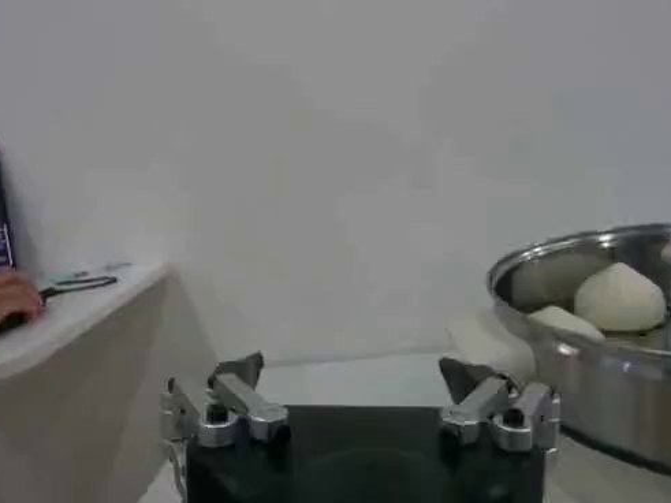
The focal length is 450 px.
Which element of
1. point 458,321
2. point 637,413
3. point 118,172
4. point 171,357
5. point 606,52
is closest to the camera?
point 637,413

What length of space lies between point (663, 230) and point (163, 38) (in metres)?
0.71

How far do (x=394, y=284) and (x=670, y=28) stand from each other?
51.8cm

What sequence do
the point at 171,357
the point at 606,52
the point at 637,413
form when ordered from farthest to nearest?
the point at 171,357, the point at 606,52, the point at 637,413

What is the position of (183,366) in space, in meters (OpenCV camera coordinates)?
(-0.286, 0.218, 0.845)

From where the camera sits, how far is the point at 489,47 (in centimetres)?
63.7

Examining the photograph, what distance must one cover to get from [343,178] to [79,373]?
650 millimetres

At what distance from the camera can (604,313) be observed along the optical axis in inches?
16.11

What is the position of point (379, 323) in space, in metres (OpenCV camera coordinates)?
(0.074, 0.122, 0.768)

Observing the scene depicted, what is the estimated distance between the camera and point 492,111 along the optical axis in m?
0.66

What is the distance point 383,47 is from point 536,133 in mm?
256

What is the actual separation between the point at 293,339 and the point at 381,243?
9.26 inches

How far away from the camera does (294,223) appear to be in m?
0.74

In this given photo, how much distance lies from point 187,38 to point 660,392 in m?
0.73

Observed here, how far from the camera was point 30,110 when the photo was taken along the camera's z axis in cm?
75.4

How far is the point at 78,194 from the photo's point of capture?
0.78 metres

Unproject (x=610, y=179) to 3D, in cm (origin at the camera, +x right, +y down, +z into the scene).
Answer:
(40.2, -10.5, 66.0)

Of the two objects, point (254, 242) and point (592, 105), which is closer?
point (592, 105)

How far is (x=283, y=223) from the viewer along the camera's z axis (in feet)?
2.44

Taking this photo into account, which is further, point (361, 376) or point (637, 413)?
point (361, 376)

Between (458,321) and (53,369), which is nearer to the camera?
(458,321)

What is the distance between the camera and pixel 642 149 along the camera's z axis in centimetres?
64.5

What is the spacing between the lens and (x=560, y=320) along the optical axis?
1.143 ft
